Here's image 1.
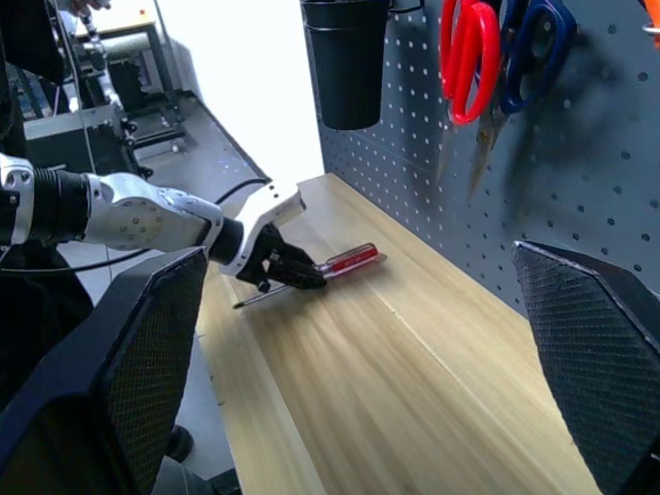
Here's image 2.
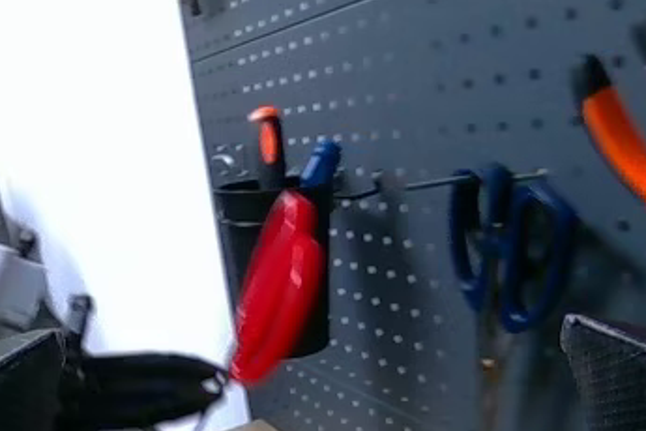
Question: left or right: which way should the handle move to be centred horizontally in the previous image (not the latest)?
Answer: left

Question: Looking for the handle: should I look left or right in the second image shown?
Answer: right

